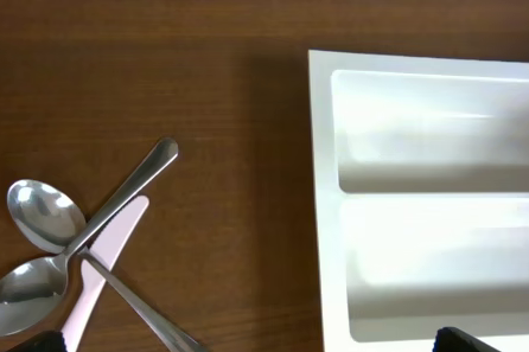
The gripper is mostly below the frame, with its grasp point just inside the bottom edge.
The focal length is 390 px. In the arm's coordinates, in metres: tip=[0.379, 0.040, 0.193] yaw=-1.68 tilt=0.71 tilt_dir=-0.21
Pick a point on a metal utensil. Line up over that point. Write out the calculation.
Metal utensil: at (20, 300)
Going straight down, the gripper lands at: (226, 324)
Gap right in the picture ≈ -0.142 m
Gap up in the picture ≈ 0.015 m
Picture right, in the arm's axes = (cos(yaw), sin(yaw)) = (cos(-1.68), sin(-1.68)) = (-0.109, -0.994)
Picture up, in the arm's axes = (-sin(yaw), cos(yaw)) = (0.994, -0.109)
Move = gap right × picture right + gap up × picture up = -0.142 × (-0.109, -0.994) + 0.015 × (0.994, -0.109) = (0.030, 0.140) m
New position = tip + move = (0.379, 0.040) + (0.030, 0.140) = (0.409, 0.180) m
Length of the move = √(0.030² + 0.140²) = 0.143 m
Lined up already (within 0.02 m)? 0.143 ≥ 0.02, so no
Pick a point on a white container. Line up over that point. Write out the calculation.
White container: at (473, 148)
Going straight down, the gripper lands at: (226, 324)
Gap right in the picture ≈ 0.220 m
Gap up in the picture ≈ 0.155 m
Picture right, in the arm's axes = (cos(yaw), sin(yaw)) = (cos(-1.68), sin(-1.68)) = (-0.109, -0.994)
Picture up, in the arm's axes = (-sin(yaw), cos(yaw)) = (0.994, -0.109)
Move = gap right × picture right + gap up × picture up = 0.220 × (-0.109, -0.994) + 0.155 × (0.994, -0.109) = (0.130, -0.236) m
New position = tip + move = (0.379, 0.040) + (0.130, -0.236) = (0.509, -0.196) m
Length of the move = √(0.130² + (-0.236)²) = 0.269 m
Lined up already (within 0.02 m)? 0.269 ≥ 0.02, so no
